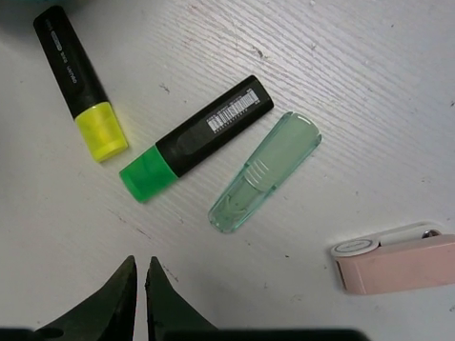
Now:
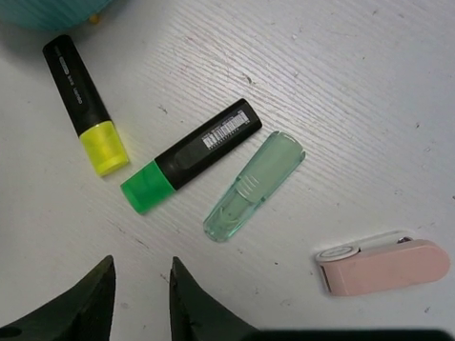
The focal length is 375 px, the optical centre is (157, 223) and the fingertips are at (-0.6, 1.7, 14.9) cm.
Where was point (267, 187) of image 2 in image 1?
[278, 174]
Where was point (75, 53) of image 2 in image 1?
[69, 27]
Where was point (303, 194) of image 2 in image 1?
[319, 182]
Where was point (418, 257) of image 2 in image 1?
[446, 256]
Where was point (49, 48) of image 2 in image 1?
[39, 21]
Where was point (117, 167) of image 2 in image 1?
[116, 152]
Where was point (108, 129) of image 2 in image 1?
[105, 111]
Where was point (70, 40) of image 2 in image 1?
[62, 12]
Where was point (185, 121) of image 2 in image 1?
[189, 101]
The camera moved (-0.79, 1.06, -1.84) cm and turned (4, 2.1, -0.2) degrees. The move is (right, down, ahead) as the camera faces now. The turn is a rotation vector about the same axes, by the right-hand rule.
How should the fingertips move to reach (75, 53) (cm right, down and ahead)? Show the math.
Match in image 1: (69, 27)
Lens distortion: small
Corrected for the turn = (69, 27) rotated by (-4, -2.1, 0.2) degrees = (58, 57)
Disparity in x = 58 - 75 = -17 px
Pixels from centre = 58 - 157 = -99 px
Depth = (focal length × move right - pixels from centre × move ahead) / disparity = (375 × (-0.79) - (-99) × (-1.84)) / (-17) = (-296.25 - 182.16) / (-17) = -478.41 / (-17) = 28.1 cm
Right of the camera ≈ -6.2 cm
Down from the camera ≈ -12.9 cm
From the fingertips = (right, down, depth) - fingertips = (-6.2, -12.9, 28.1) - (-0.6, 1.7, 14.9) = (-5.6, -14.6, 13.2) cm
Would closing now pinch that exact spot? no
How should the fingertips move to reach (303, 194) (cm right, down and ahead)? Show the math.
Match in image 1: (319, 182)
Lens distortion: small
Corrected for the turn = (319, 182) rotated by (-4, -2.1, 0.2) degrees = (302, 209)
Disparity in y = 209 - 194 = 15 px
Pixels from centre = 209 - 223 = -14 px
Depth = (focal length × move down - pixels from centre × move ahead) / disparity = (375 × 1.06 - (-14) × (-1.84)) / 15 = (397.5 - 25.76) / 15 = 371.74 / 15 = 24.8 cm
Right of the camera = (x - centre x) × depth / focal length = (303 - 157) × 24.8 / 375 = 9.7 cm
Down from the camera = (y - centre y) × depth / focal length = (194 - 223) × 24.8 / 375 = -1.9 cm
From the fingertips = (right, down, depth) - fingertips = (9.7, -1.9, 24.8) - (-0.6, 1.7, 14.9) = (10.3, -3.6, 9.9) cm
Would closing now pinch that exact spot? no
